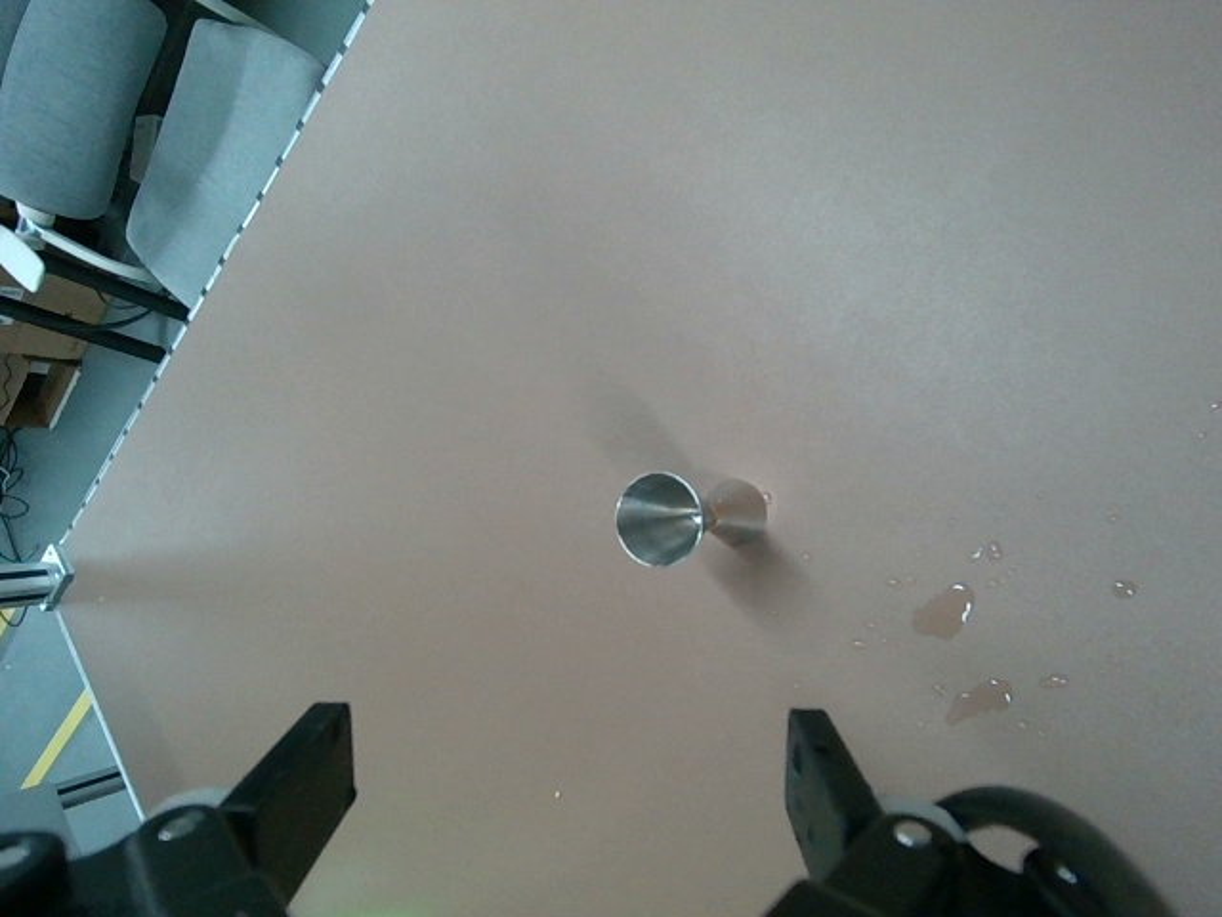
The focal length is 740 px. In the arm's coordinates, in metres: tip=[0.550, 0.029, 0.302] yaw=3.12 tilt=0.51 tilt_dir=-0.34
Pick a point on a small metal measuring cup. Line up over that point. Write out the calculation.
Small metal measuring cup: pixel (663, 522)
Where the gripper would land: (846, 597)
Gap right in the picture ≈ -0.071 m
Gap up in the picture ≈ 0.046 m
Picture right, in the arm's axes = (cos(yaw), sin(yaw)) = (cos(3.12), sin(3.12)) = (-1.000, 0.022)
Picture up, in the arm's axes = (-sin(yaw), cos(yaw)) = (-0.022, -1.000)
Move = gap right × picture right + gap up × picture up = -0.071 × (-1.000, 0.022) + 0.046 × (-0.022, -1.000) = (0.070, -0.048) m
Target = tip + move = (0.550, 0.029) + (0.070, -0.048) = (0.620, -0.019) m
Length of the move = √(0.070² + (-0.048)²) = 0.085 m
Lined up before moving (within 0.02 m)? 0.085 ≥ 0.02, so no
